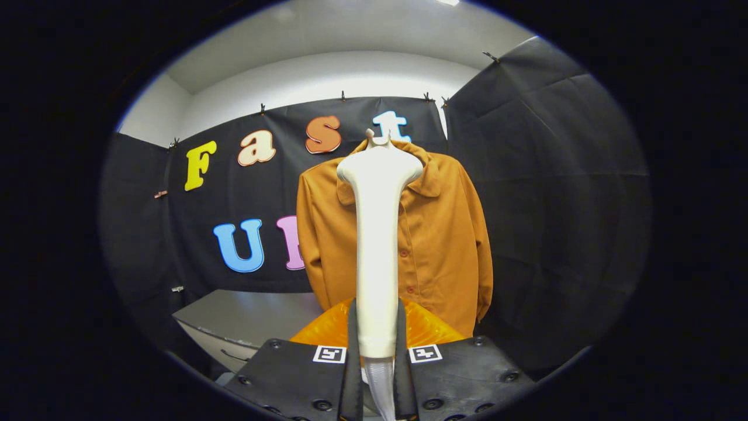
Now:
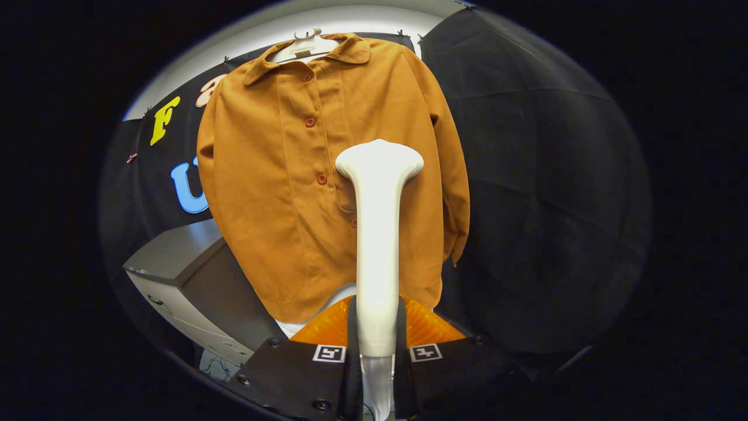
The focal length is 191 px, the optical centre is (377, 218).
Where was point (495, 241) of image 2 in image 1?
[509, 300]
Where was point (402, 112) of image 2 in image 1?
[461, 239]
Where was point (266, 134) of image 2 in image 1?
hidden
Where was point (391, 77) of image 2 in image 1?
[455, 209]
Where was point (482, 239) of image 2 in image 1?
[499, 299]
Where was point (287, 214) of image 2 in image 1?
hidden
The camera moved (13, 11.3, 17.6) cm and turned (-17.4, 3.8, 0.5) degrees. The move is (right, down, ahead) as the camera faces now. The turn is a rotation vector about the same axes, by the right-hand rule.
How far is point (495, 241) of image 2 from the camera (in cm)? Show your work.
Match in image 1: (509, 300)
Lens distortion: too large to triangulate
Depth by eye ≈ 59.3 cm
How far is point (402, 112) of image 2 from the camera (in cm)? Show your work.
Match in image 1: (461, 239)
Lens distortion: too large to triangulate
Depth by eye ≈ 24.9 cm
